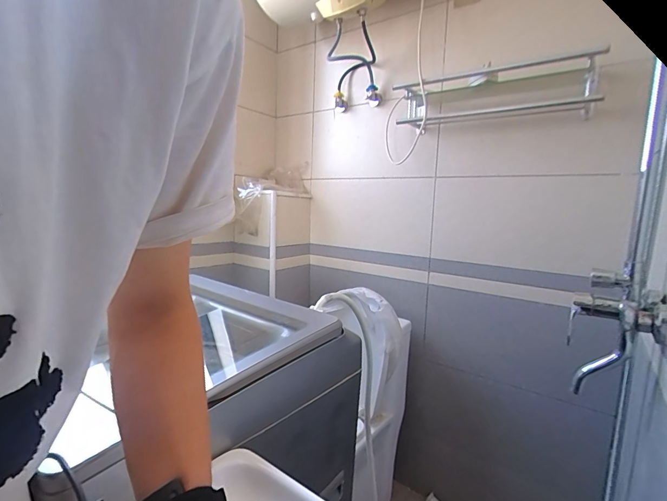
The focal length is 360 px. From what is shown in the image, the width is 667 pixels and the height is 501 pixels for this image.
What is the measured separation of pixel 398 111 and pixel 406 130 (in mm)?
72

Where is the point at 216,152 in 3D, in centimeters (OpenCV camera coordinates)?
(-8.4, -7.0, 25.9)

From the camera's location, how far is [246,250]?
151.2cm

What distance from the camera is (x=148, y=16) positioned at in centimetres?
17.7

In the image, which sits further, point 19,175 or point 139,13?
point 139,13

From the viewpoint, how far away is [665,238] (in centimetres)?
64.4

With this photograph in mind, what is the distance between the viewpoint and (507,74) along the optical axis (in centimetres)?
107.9

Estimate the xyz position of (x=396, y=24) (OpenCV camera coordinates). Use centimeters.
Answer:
(24.4, -86.9, 139.0)

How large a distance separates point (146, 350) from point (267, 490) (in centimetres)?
24.6

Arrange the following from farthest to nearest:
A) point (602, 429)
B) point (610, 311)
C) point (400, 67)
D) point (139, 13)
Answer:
point (400, 67) > point (602, 429) > point (610, 311) > point (139, 13)

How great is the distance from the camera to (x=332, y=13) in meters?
1.306

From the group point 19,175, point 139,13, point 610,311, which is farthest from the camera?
point 610,311

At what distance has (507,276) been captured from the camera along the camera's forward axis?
4.028 feet

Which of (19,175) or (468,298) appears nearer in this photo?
(19,175)

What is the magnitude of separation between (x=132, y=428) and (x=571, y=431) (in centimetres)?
137.4

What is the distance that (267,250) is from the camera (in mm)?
1503

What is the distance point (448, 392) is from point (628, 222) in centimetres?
88.8

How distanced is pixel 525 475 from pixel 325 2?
1803mm

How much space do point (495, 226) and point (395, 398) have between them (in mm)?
707

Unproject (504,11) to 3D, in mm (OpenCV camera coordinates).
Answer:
(524, -728, 1104)

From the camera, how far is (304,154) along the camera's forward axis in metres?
1.664

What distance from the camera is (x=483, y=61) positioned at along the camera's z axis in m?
1.116

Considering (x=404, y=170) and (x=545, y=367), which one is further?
(x=404, y=170)
